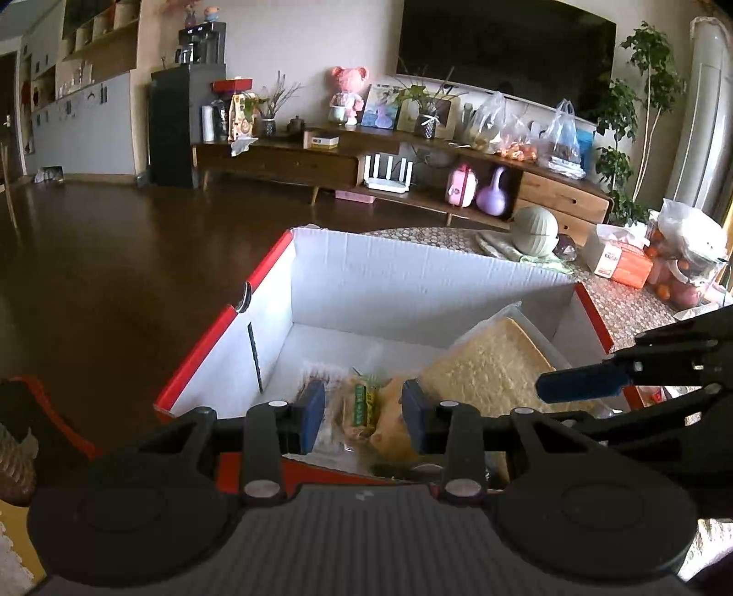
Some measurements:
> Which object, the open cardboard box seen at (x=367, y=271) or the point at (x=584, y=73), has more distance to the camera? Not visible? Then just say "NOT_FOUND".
the point at (x=584, y=73)
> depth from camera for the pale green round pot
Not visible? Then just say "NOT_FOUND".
51.1 centimeters
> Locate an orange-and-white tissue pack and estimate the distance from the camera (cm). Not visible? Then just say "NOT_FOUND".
(x=619, y=259), 51.0 centimeters
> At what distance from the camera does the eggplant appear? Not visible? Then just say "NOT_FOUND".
NOT_FOUND
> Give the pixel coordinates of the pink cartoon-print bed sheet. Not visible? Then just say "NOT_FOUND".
NOT_FOUND
